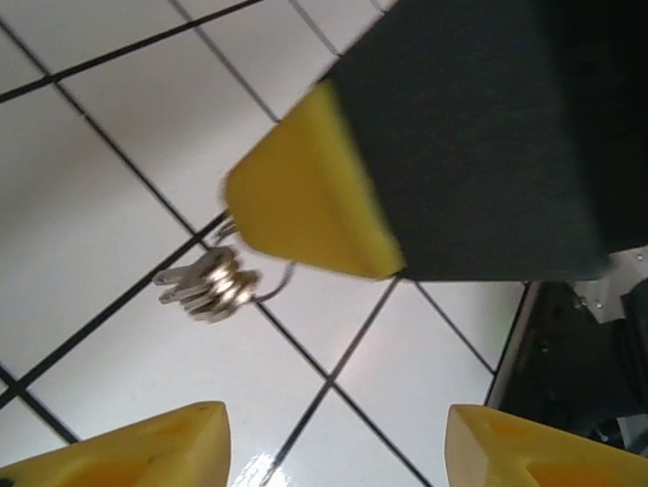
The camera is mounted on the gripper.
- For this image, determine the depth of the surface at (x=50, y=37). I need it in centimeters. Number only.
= 24.5
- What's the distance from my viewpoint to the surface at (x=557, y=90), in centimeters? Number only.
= 6.7
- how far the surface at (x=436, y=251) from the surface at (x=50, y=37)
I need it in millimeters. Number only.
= 244
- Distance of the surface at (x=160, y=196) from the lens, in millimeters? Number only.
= 247
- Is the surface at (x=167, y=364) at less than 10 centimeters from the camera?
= Nope
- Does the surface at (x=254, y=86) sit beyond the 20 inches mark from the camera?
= Nope
